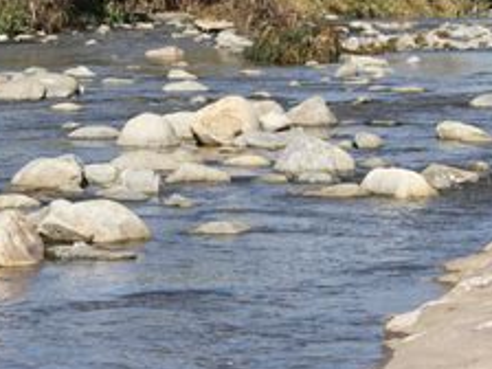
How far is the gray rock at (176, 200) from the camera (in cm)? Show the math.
Opposite edges: (161, 198), (194, 202)
True size ~ 34.5 cm
Apparent size = sqrt((194 - 161)**2 + (202 - 198)**2) = 33 px
Focal length ~ 1570 px
Depth = focal length * true size / apparent size = 1570 * 34.5 / 33 = 1641.4 cm
